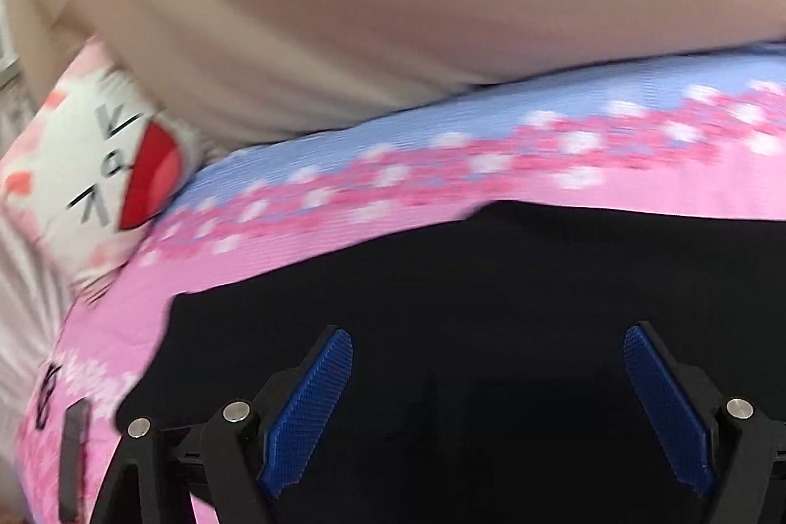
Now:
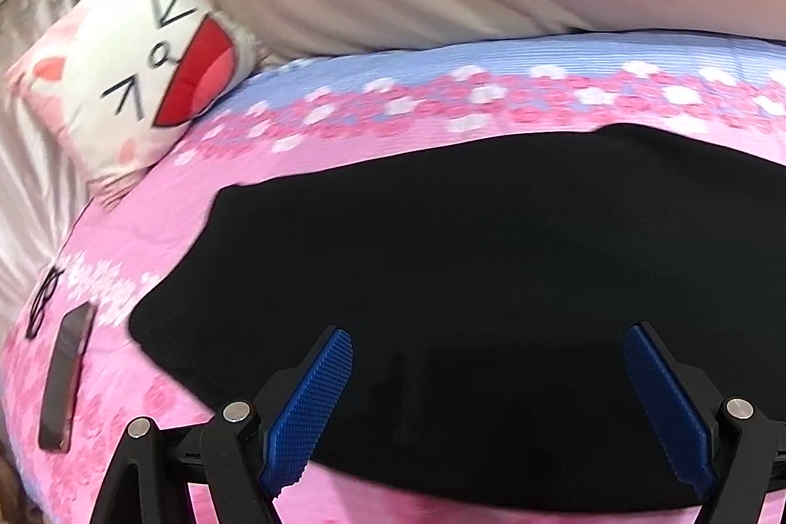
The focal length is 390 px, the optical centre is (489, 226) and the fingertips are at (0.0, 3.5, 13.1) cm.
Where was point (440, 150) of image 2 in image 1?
[346, 248]
